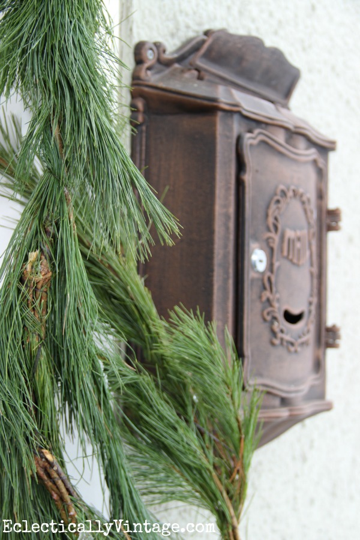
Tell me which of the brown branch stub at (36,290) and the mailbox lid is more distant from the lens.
mailbox lid

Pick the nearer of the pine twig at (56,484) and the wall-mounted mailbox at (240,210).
pine twig

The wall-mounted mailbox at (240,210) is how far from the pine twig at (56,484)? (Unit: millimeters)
351

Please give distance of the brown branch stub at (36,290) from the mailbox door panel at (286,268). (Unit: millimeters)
350

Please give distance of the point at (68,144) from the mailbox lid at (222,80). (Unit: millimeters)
330

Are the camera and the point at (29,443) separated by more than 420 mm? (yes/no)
yes

